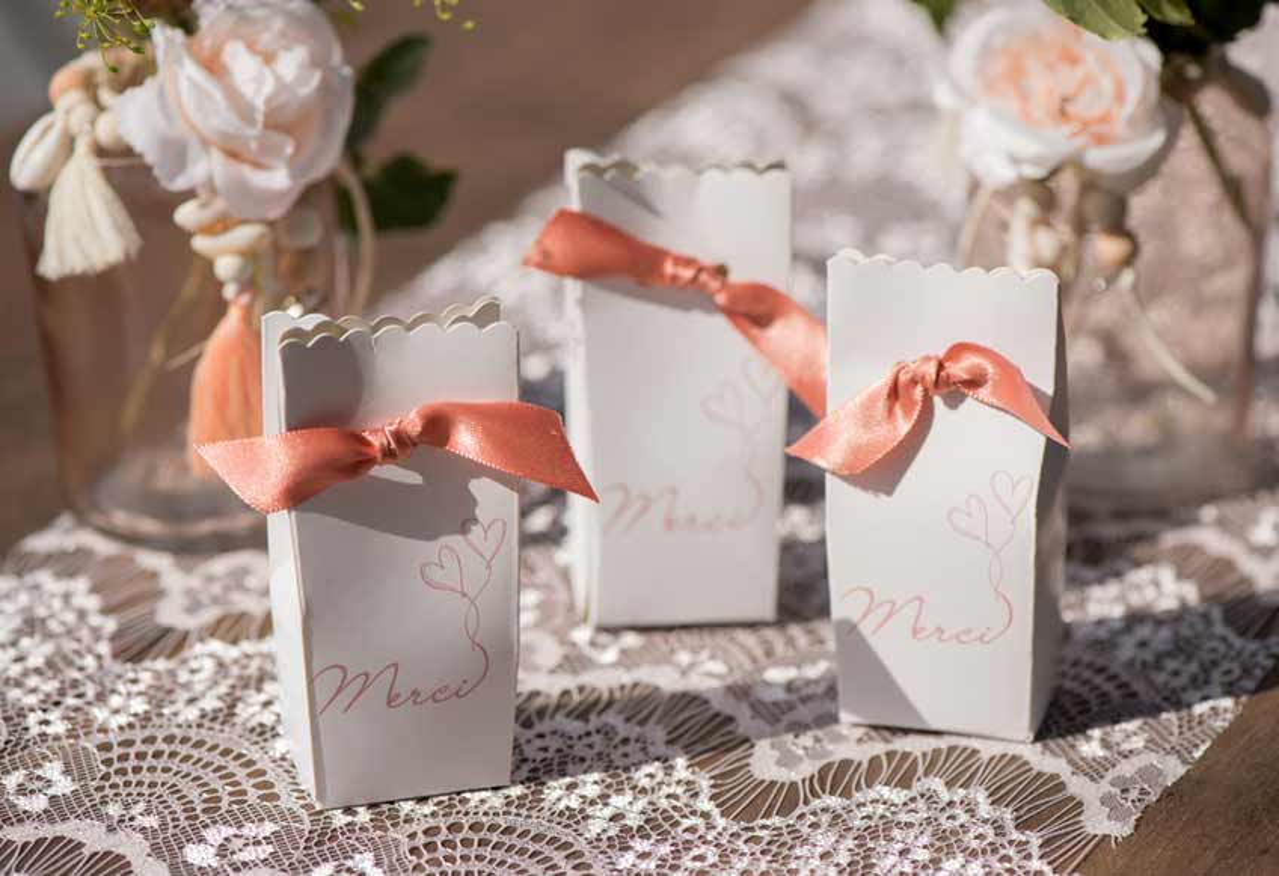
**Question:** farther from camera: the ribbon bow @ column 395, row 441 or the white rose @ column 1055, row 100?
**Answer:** The white rose.

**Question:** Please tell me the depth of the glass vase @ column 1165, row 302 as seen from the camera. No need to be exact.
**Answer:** 73 centimeters.

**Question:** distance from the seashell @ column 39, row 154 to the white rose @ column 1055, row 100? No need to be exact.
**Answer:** 25 centimeters.

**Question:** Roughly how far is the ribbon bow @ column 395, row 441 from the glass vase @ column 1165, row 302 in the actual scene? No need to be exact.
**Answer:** 26 centimeters.

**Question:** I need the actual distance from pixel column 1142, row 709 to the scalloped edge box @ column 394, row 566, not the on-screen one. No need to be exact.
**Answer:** 19 centimeters.

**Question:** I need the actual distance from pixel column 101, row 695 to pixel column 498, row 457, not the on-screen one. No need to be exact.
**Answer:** 13 centimeters.

